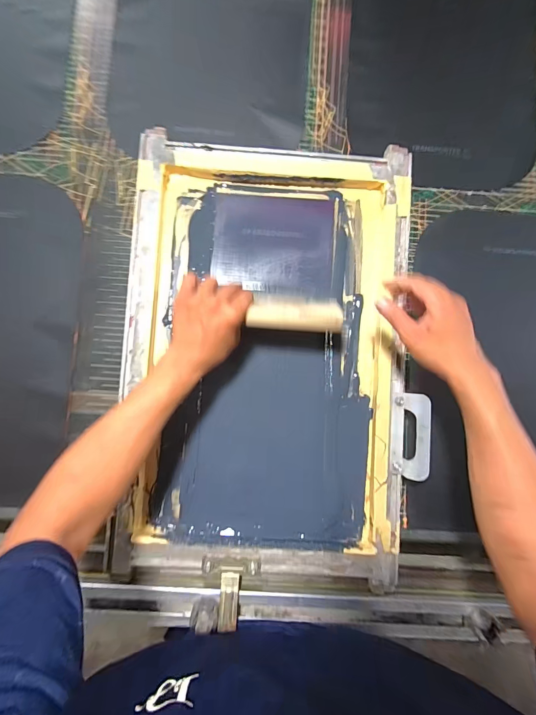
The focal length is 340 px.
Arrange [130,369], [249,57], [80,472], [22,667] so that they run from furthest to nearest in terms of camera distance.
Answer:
[249,57] → [130,369] → [80,472] → [22,667]

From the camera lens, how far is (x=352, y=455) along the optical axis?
0.54 metres

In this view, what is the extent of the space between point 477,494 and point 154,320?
474 millimetres

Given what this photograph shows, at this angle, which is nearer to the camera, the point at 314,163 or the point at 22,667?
the point at 22,667

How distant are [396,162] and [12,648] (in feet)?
2.24

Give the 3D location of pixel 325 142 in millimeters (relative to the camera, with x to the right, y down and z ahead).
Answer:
(94, -357, 557)

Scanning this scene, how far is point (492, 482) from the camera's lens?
35.1cm

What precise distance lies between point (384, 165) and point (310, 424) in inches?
16.69

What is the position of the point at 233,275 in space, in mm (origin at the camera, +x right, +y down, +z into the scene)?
(-55, -131, 538)

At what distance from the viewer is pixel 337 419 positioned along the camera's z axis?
1.755 feet

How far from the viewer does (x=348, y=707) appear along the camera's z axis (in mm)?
227

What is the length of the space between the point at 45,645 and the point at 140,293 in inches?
16.07

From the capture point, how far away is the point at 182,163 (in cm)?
52.3

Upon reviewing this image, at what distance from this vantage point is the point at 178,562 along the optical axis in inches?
19.55

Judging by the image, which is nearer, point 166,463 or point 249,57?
point 166,463

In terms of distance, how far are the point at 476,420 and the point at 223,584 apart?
15.74 inches

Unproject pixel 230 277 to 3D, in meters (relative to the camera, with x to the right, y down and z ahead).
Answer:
(-0.060, -0.127, 0.537)

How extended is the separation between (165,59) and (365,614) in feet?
3.16

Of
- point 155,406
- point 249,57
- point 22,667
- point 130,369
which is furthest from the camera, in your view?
point 249,57

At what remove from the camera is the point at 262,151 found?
1.727 feet

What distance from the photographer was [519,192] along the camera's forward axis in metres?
0.56

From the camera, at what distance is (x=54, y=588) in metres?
0.25

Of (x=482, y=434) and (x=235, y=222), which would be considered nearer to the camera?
(x=482, y=434)
